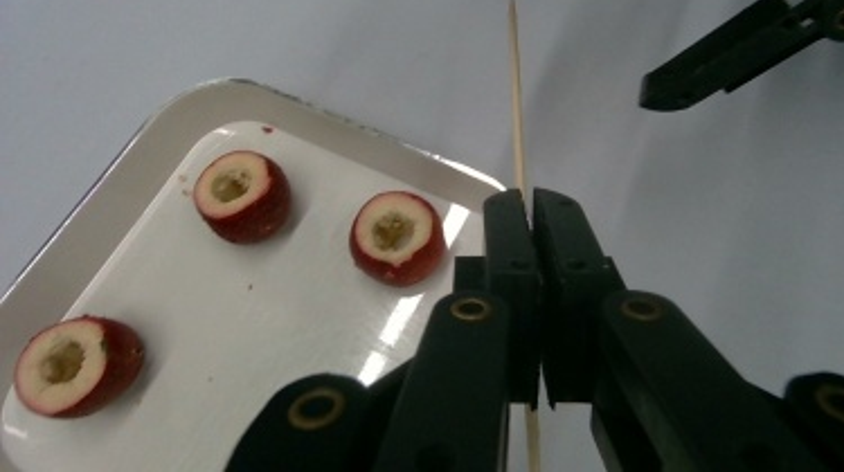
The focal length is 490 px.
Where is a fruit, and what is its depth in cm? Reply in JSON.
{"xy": [82, 358], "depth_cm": 14.7}
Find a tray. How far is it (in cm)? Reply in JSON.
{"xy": [253, 315], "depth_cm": 16.4}
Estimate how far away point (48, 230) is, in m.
0.180
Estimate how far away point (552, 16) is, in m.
0.213
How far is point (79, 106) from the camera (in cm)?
20.0
